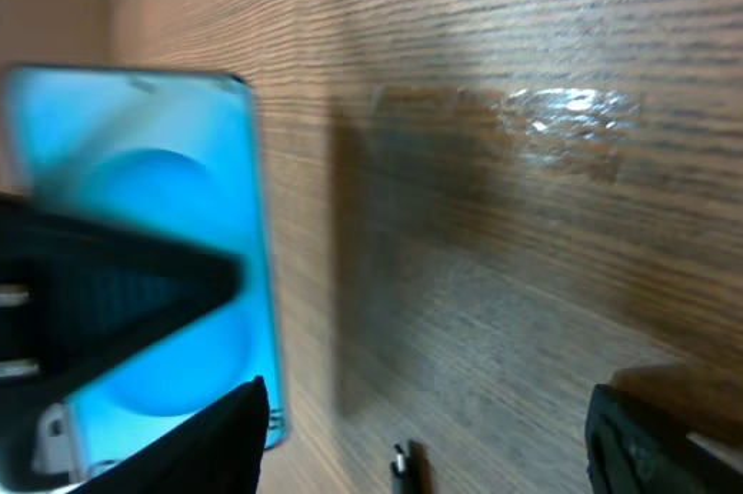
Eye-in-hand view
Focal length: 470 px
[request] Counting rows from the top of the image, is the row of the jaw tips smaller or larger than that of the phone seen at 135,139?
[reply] larger
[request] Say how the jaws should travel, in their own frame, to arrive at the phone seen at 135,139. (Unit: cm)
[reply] 9.3 centimetres to the left / 3.9 centimetres up / 7.1 centimetres forward
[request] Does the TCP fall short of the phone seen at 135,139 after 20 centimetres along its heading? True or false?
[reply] false
